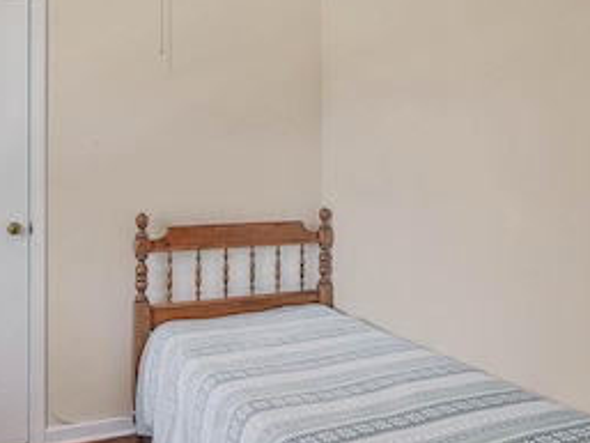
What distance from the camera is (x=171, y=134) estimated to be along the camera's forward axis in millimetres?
3138

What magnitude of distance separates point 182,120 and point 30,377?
1406 millimetres

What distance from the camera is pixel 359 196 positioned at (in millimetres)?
3239

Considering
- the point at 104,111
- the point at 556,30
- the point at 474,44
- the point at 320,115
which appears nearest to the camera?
the point at 556,30

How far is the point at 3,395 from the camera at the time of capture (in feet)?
9.64

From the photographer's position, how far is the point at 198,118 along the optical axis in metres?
3.19

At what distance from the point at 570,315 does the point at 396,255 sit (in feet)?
3.23

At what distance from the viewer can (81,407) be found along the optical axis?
10.2 feet

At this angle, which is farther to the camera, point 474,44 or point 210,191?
point 210,191

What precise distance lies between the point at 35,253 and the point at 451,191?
6.21 feet

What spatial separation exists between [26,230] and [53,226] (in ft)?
0.40

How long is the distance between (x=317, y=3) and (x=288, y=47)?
327 millimetres

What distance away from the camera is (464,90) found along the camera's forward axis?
8.11ft

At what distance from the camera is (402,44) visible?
282 centimetres

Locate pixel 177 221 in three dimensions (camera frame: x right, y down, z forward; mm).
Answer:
(-603, -16, 3200)

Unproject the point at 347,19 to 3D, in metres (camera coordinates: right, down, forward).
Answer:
(0.28, -1.09, 3.23)

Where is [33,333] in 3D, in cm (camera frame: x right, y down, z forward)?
(-121, 50, 294)

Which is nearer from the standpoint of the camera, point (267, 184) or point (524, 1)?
point (524, 1)

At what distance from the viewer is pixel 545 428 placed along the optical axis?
193cm

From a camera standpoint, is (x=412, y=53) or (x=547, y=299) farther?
(x=412, y=53)

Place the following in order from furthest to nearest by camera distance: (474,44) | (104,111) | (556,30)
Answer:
(104,111)
(474,44)
(556,30)

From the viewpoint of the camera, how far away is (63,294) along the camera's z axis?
118 inches

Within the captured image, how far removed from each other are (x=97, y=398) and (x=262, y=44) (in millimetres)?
1981
